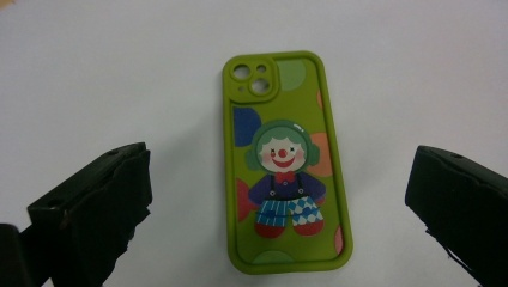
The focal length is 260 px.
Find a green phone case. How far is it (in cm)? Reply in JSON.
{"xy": [290, 236], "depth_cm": 15.8}
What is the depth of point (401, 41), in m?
0.207
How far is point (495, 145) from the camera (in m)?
0.180
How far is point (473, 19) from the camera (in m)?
0.210
